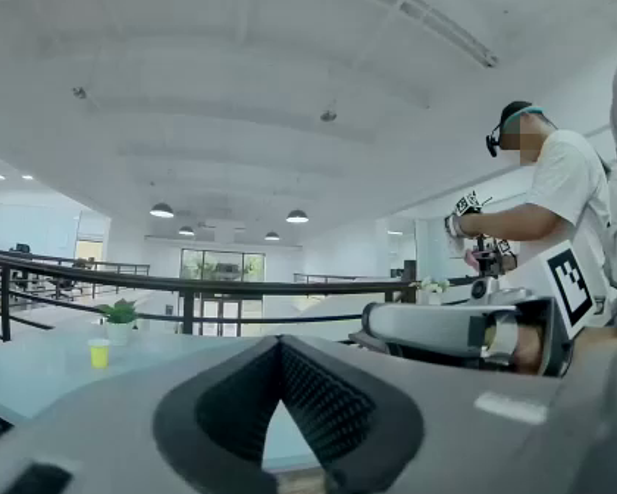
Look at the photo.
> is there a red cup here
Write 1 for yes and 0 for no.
0
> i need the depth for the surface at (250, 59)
2.20 m
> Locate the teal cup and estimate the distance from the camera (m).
can't see any teal cup
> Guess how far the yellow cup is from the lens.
0.46 m
